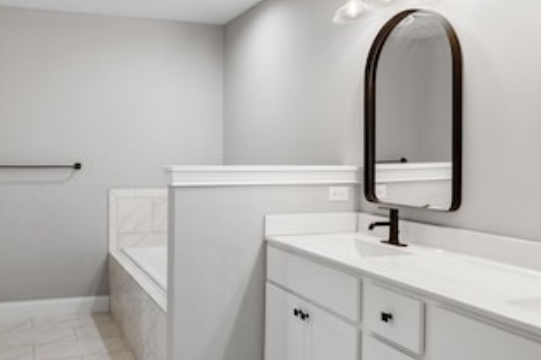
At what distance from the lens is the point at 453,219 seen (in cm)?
226

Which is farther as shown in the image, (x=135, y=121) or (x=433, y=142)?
(x=135, y=121)

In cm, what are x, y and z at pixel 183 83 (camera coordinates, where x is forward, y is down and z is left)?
(429, -82, 75)

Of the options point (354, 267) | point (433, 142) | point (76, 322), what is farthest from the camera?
point (76, 322)

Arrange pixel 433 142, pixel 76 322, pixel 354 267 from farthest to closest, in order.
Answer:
pixel 76 322 > pixel 433 142 > pixel 354 267

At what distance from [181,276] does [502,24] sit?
5.36 feet

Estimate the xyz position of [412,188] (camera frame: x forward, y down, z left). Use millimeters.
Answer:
(2446, 35, -605)

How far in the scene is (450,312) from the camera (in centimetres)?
154

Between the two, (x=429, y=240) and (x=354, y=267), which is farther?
(x=429, y=240)

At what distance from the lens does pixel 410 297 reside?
167 centimetres

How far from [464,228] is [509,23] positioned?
0.78 metres

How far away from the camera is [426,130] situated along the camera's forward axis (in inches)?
93.3

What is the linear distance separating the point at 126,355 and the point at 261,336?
3.65ft

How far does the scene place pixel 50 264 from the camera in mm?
3850

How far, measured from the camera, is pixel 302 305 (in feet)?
7.36

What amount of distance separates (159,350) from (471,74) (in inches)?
74.8

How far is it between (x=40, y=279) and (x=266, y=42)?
8.20 ft

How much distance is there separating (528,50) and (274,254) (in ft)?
4.16

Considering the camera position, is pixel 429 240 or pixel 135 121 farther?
pixel 135 121

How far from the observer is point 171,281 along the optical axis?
2352 mm

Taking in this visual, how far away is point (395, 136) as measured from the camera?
2535 millimetres

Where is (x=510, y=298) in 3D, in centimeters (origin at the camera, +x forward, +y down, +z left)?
(159, 33, -65)

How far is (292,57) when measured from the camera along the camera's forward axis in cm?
337
